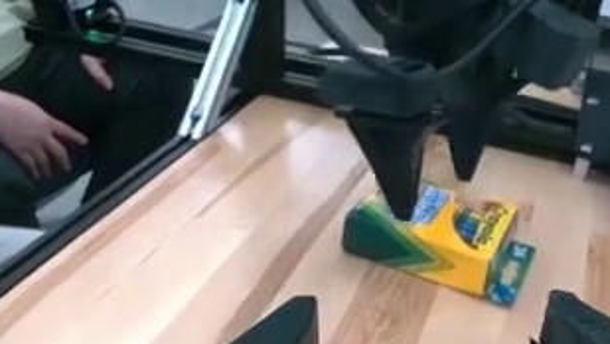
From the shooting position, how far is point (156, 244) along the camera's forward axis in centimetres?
42.8

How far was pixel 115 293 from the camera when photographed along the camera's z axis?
38.5 cm

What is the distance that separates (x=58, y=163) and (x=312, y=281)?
811mm

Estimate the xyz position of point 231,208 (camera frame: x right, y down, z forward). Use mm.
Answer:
(-51, 27, 465)

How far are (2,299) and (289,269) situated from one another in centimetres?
16.6

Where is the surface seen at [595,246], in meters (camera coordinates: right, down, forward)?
(0.209, 0.053, 0.438)

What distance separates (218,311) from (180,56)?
13.97 inches

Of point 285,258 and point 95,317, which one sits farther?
point 285,258

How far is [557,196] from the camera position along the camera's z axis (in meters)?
0.492

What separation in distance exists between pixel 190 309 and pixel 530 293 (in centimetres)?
21.1

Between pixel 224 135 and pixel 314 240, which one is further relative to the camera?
pixel 224 135

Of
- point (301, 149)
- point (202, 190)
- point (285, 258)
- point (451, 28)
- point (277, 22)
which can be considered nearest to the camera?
point (451, 28)

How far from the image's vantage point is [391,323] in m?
0.367

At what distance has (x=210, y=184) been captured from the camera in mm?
493

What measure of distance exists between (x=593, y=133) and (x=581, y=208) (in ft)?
0.296

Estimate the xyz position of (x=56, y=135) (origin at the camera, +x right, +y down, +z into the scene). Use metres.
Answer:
(-0.400, -0.057, 1.084)

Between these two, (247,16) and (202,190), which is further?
(247,16)

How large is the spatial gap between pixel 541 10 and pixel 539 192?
0.201m

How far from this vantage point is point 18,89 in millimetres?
1196

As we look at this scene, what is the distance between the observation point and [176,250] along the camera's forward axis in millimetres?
422

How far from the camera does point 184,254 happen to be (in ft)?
1.373

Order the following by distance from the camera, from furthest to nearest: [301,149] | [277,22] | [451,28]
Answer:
[277,22] > [301,149] > [451,28]

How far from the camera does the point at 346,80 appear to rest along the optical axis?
31.9 centimetres
